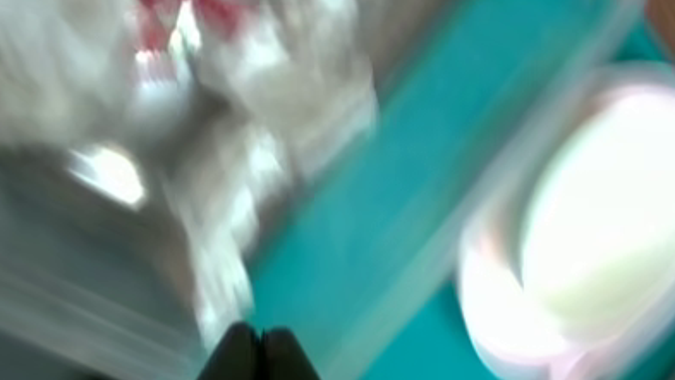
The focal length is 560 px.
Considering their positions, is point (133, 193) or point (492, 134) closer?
point (133, 193)

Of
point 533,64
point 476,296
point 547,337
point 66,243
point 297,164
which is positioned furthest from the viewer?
point 547,337

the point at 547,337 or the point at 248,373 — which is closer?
the point at 248,373

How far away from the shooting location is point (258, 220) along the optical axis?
26.1 centimetres

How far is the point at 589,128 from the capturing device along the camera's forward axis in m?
0.286

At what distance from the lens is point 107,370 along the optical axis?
0.258 m

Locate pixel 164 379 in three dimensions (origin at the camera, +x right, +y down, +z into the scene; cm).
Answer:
(-8.6, 9.3, 27.2)

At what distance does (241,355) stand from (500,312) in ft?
0.926

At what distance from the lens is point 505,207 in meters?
0.285

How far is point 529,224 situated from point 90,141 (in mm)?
199

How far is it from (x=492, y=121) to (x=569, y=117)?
0.036 meters

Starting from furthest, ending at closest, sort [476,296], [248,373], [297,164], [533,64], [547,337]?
[547,337], [476,296], [533,64], [297,164], [248,373]

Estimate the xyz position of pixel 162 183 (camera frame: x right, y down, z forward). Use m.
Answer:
(-0.076, -0.003, 0.236)

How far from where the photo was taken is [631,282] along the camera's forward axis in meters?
0.332

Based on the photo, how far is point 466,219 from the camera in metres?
0.302

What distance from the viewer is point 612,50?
1.007 feet

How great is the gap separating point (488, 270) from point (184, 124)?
0.174 m

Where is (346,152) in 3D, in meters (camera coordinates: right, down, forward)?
(0.003, -0.018, 0.268)

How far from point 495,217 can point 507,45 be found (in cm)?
8.5

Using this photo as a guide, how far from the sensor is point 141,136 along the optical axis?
22.5 cm

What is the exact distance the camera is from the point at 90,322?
0.245m

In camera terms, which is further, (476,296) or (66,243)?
(476,296)
